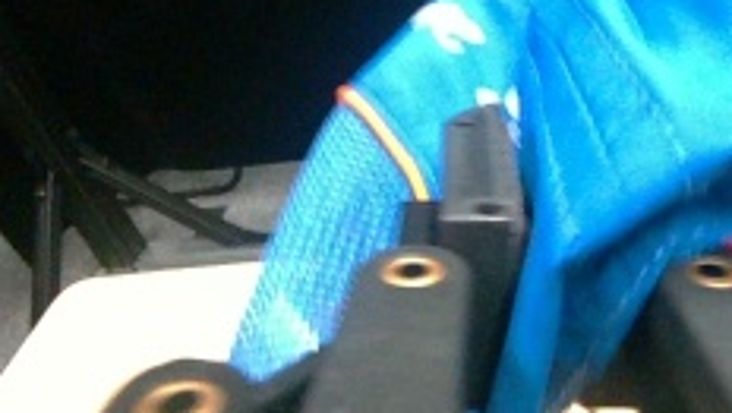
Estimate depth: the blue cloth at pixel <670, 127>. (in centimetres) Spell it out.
eight centimetres
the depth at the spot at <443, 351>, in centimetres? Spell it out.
six centimetres
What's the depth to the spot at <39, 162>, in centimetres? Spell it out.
one hundred forty-nine centimetres
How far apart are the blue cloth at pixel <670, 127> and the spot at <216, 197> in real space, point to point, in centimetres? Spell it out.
one hundred seventy centimetres
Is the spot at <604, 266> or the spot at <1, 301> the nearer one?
the spot at <604, 266>
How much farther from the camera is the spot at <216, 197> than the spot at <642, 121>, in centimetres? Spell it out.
one hundred sixty-five centimetres
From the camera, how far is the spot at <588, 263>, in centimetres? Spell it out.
eight centimetres
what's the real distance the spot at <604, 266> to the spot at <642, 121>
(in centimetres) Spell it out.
two centimetres
